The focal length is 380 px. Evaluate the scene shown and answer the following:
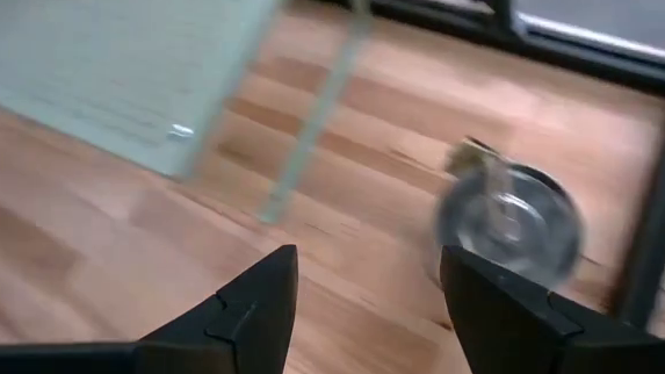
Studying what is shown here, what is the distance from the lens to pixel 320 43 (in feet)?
1.22

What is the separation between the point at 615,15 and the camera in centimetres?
31.7

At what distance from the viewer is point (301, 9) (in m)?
0.39

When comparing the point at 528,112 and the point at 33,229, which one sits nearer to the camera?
the point at 528,112

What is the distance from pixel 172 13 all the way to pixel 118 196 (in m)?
0.20

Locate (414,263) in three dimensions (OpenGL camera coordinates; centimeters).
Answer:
(6.3, -5.8, -29.2)

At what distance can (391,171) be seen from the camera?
31.8 cm

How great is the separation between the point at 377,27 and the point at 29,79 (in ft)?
0.91

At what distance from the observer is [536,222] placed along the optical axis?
0.20 m

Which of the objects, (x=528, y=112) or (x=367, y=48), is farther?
(x=367, y=48)

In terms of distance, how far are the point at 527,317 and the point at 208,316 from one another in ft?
0.18

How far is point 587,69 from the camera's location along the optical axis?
30.9 cm

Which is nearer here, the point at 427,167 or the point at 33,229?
the point at 427,167

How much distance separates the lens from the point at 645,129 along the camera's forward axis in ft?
0.96

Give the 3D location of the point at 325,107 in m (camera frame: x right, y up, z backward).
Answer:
(-0.006, 0.072, -0.349)

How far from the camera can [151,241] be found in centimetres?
33.8

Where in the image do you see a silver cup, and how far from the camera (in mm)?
(507, 225), 207 mm

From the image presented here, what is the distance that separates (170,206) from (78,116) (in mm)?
142
